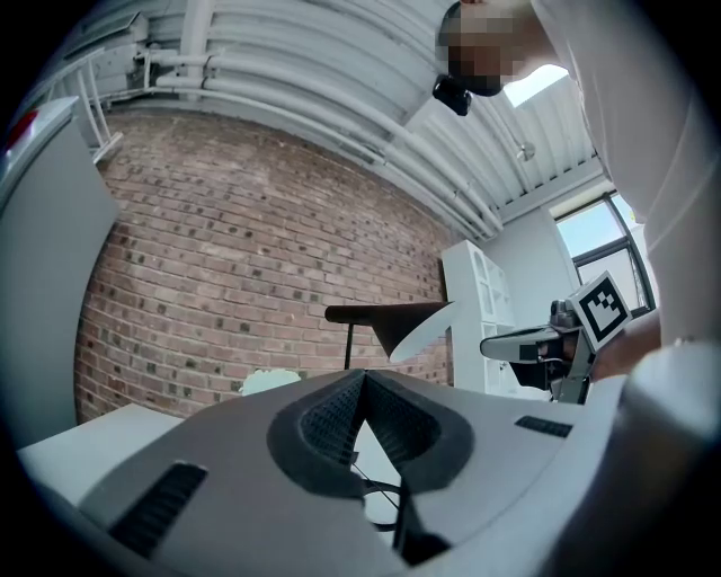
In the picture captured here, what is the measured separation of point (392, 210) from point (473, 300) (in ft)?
3.167

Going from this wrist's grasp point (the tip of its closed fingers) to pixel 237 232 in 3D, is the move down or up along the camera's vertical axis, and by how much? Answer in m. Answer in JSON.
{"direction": "up", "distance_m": 0.302}

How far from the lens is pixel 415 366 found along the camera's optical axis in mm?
1002

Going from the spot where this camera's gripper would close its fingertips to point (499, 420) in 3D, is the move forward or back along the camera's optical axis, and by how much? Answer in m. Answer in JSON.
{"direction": "back", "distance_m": 0.071}

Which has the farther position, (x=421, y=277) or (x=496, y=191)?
(x=496, y=191)

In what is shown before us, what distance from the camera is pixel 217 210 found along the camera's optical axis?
632 mm

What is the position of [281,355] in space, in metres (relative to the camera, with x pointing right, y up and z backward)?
(-0.340, -0.289, -0.641)

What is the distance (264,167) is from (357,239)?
2.431 ft

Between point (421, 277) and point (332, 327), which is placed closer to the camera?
point (332, 327)

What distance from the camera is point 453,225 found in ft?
6.722

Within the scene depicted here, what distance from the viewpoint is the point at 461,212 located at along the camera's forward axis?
187.0 centimetres

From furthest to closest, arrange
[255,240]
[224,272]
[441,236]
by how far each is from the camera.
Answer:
[441,236], [255,240], [224,272]

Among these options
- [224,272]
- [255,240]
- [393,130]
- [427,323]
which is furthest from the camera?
[393,130]

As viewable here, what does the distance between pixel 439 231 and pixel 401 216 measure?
62.1 centimetres

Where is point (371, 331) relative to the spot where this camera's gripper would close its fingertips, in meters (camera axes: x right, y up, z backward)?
(0.039, -0.196, -0.797)

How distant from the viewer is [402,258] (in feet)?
4.051

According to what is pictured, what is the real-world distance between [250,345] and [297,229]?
605 mm

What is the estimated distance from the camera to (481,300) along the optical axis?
109.9 cm

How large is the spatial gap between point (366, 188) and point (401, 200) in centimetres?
41.6

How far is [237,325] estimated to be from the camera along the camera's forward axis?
58.1 cm

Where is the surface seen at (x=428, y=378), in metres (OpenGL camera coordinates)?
(0.452, -0.631, -1.042)

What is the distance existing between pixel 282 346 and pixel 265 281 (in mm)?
293

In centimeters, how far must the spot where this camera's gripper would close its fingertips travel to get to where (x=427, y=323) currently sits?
15.3

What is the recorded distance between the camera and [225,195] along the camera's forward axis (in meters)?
0.664

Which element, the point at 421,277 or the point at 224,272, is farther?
the point at 421,277

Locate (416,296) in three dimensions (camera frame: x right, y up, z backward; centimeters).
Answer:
(38.8, -7.8, -119.7)

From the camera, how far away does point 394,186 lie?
4.958 ft
